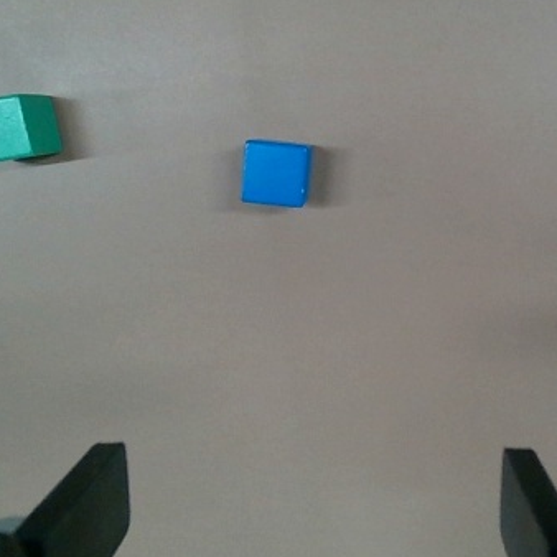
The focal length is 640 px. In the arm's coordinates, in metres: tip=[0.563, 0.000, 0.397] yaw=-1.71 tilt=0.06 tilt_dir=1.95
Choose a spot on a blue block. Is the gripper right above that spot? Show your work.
Blue block: pixel (277, 167)
Where the gripper would land: (369, 234)
Offset right in the image ≈ -0.071 m
Offset up in the image ≈ 0.061 m
Image right, in the arm's axes = (cos(yaw), sin(yaw)) = (cos(-1.71), sin(-1.71)) = (-0.139, -0.990)
Image up, in the arm's axes = (-sin(yaw), cos(yaw)) = (0.990, -0.139)
Move = offset right * image right + offset up * image up = -0.071 * (-0.139, -0.990) + 0.061 * (0.990, -0.139) = (0.070, 0.062) m
Target = tip + move = (0.563, 0.000) + (0.070, 0.062) = (0.633, 0.062) m
Length of the move = sqrt(0.070^2 + 0.062^2) = 0.094 m
Lined up (within 0.02 m)? 0.094 >= 0.02, so no
